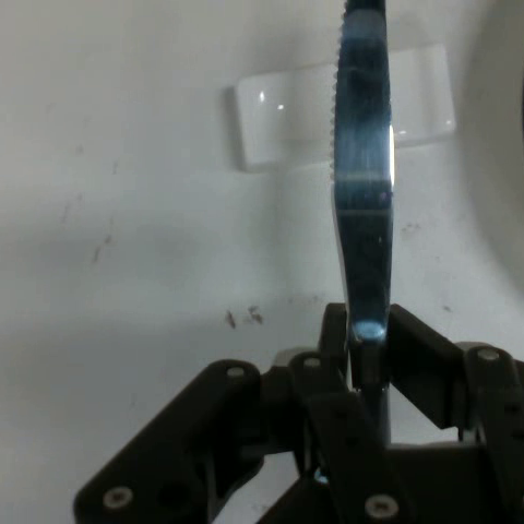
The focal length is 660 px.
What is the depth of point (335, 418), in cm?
11.5
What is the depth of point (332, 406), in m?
0.119
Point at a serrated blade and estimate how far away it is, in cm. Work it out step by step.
Position in the image: (362, 153)
Opposite edges: (333, 194), (392, 194)
Size in pixels = 392 − 333 = 59 px
Real size ≈ 1.3 cm
Depth = focal length × real size / size in pixels = 660 × 1.3 / 59 = 14.5 cm
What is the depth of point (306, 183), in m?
0.239
